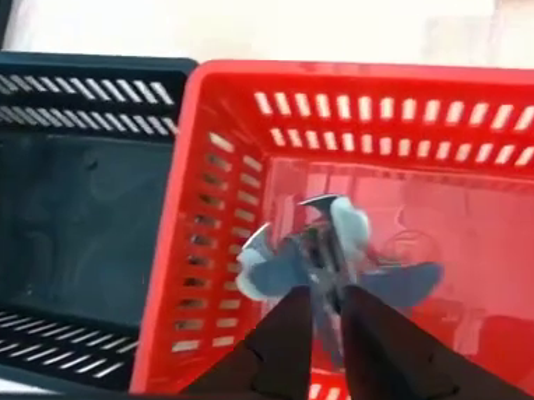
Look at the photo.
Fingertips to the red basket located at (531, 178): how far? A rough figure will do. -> 109 millimetres
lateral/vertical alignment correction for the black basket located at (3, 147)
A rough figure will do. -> left: 150 millimetres, up: 16 millimetres
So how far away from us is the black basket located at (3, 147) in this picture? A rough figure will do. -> 224 millimetres
